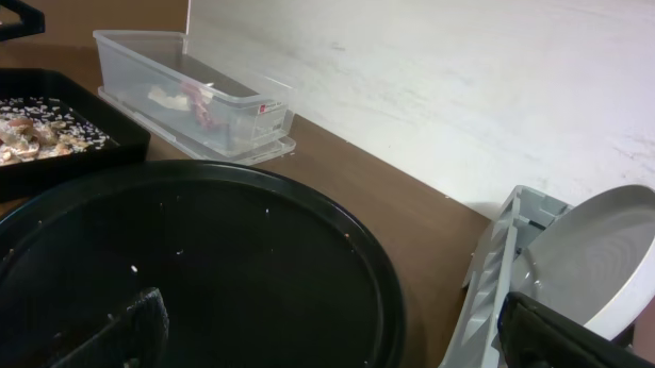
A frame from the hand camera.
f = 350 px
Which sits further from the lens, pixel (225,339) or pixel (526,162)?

pixel (526,162)

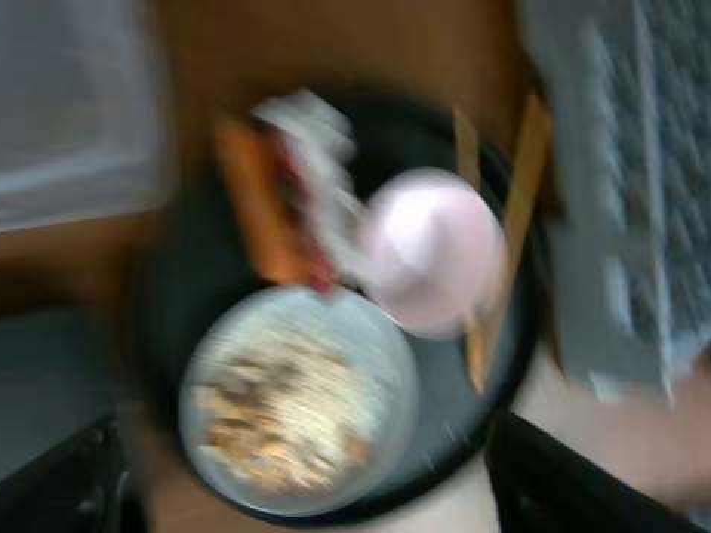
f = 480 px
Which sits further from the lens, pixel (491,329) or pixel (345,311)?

pixel (491,329)

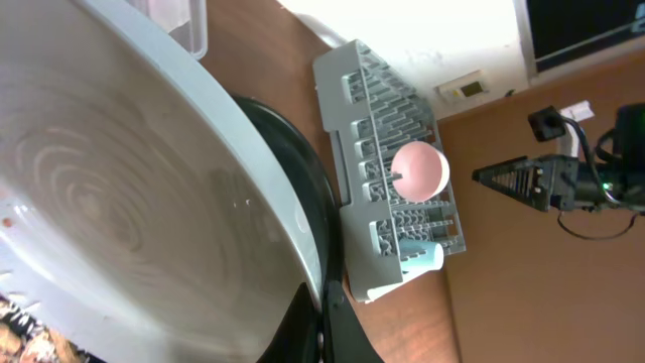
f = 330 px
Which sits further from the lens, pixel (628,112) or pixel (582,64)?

pixel (582,64)

